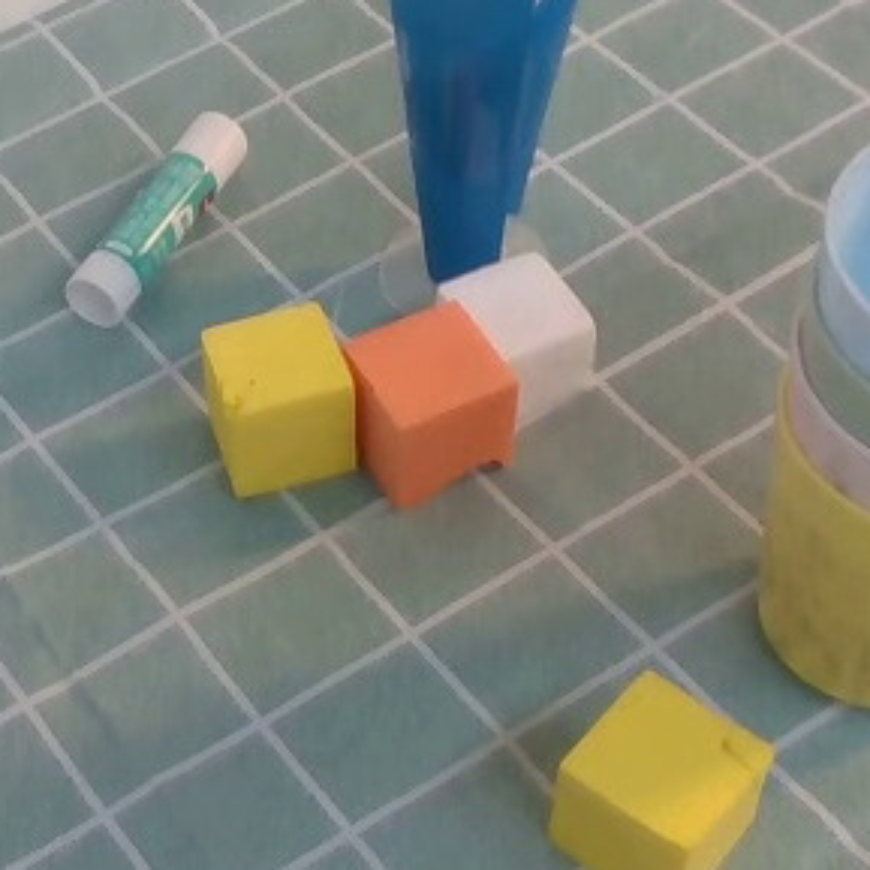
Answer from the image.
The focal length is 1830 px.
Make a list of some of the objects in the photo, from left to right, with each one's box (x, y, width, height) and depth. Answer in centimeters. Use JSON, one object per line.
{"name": "green and white tube", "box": [66, 111, 181, 217], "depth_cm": 57.9}
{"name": "yellow cube", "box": [202, 304, 153, 193], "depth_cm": 49.4}
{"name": "orange cube", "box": [346, 301, 175, 208], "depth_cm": 48.4}
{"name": "white cube", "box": [440, 253, 156, 171], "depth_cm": 51.1}

